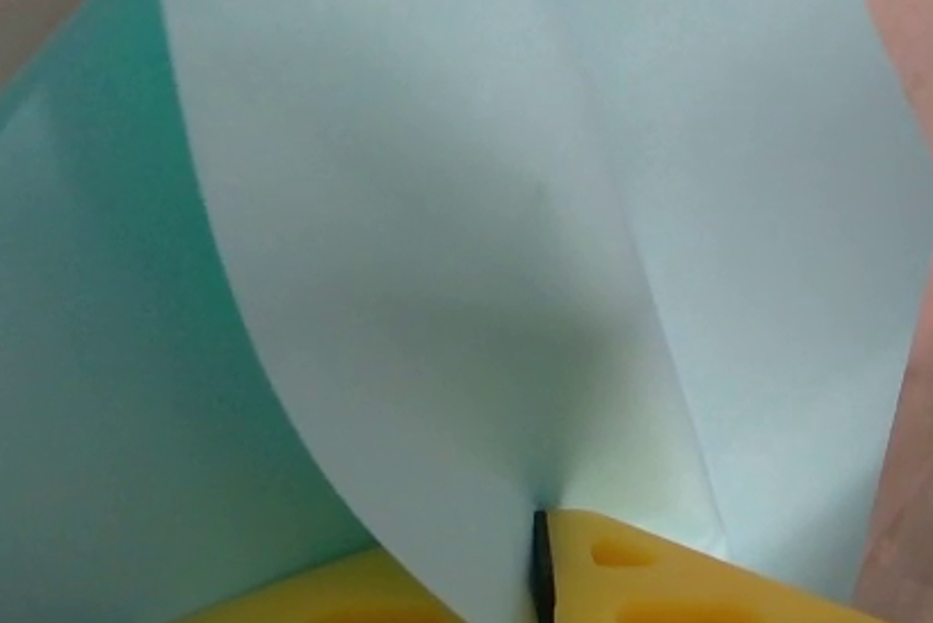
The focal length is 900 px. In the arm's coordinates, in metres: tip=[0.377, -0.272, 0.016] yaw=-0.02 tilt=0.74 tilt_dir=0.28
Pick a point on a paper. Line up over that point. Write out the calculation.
Paper: at (569, 181)
Going straight down, the gripper lands at: (528, 549)
Error right in the picture: about 0.000 m
Error up in the picture: about 0.041 m
Picture right, in the arm's axes = (cos(yaw), sin(yaw)) = (cos(-0.02), sin(-0.02)) = (1.000, -0.020)
Picture up, in the arm's axes = (-sin(yaw), cos(yaw)) = (0.020, 1.000)
Move = error right * picture right + error up * picture up = 0.000 * (1.000, -0.020) + 0.041 * (0.020, 1.000) = (0.001, 0.041) m
Target = tip + move = (0.377, -0.272) + (0.001, 0.041) = (0.378, -0.231) m
Distance to move = sqrt(0.001^2 + 0.041^2) = 0.041 m
Lined up before moving (within 0.02 m)? 0.041 >= 0.02, so no
